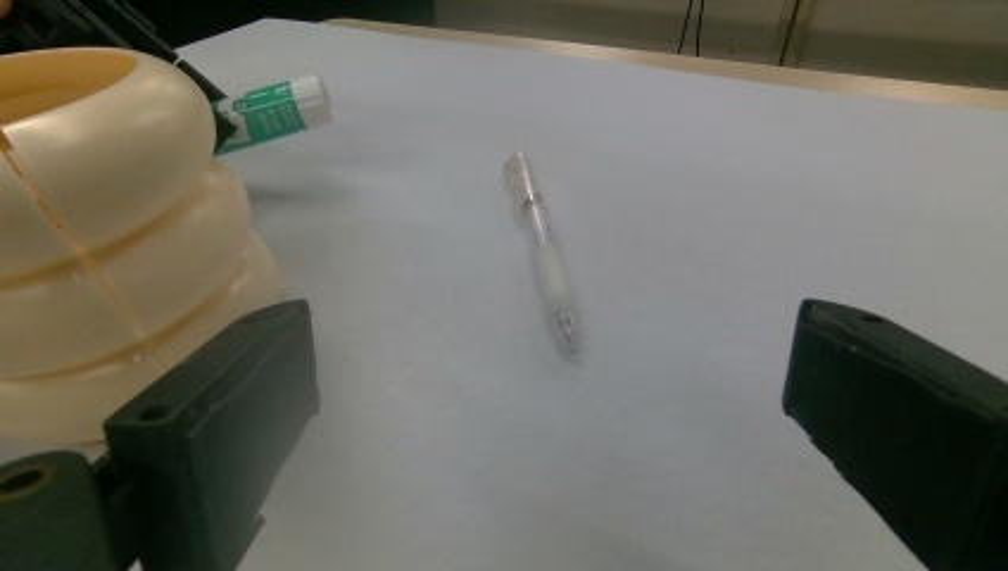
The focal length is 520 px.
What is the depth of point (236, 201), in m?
0.17
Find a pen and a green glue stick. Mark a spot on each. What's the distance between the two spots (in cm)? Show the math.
Pen: at (550, 274), depth ≈ 21.3 cm
Green glue stick: at (281, 110), depth ≈ 25.1 cm
Offset across the image ≈ 15.1 cm
Depth offset = 25.1 - 21.3 = 3.8 cm
Straight-line distance = √(offset across the image² + depth offset²) = √(15.1² + 3.8²) = 15.6 cm
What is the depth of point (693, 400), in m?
0.17
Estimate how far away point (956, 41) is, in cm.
114.5
